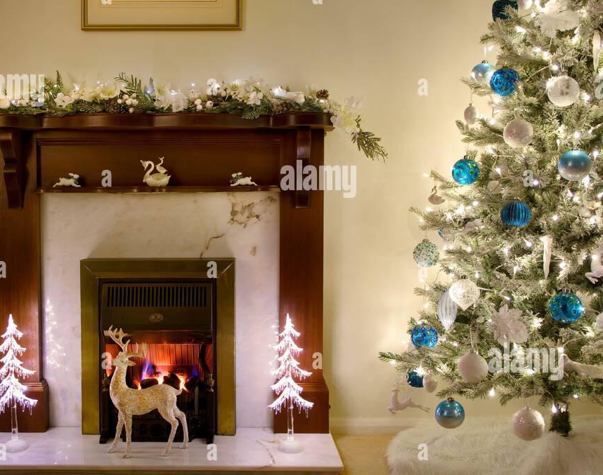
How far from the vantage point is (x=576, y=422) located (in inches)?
135

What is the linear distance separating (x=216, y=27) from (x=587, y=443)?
2816 millimetres

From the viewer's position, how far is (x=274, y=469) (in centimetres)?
316

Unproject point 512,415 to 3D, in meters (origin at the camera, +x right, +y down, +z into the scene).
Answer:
(1.20, 1.01, 3.75)

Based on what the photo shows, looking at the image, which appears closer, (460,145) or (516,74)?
(516,74)

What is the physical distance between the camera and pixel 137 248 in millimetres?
3582

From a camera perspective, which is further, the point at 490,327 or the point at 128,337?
the point at 128,337

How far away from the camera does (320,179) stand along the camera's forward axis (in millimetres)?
3514

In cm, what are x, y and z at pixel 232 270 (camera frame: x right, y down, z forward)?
(-36, 17, 352)

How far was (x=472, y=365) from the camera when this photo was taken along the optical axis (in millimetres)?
2763

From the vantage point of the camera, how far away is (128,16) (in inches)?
142

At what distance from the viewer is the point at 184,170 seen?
11.5 feet

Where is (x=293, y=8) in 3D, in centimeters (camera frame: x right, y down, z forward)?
(-4, -127, 361)

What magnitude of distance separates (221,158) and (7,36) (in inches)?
54.5

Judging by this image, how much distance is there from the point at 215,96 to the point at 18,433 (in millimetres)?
2055

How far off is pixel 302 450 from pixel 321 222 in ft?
3.82

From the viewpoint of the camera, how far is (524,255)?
2891mm

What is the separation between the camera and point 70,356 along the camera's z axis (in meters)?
3.62

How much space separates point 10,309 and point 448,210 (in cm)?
237

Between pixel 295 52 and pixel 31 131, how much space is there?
1.47 m

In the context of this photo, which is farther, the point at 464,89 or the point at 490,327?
the point at 464,89
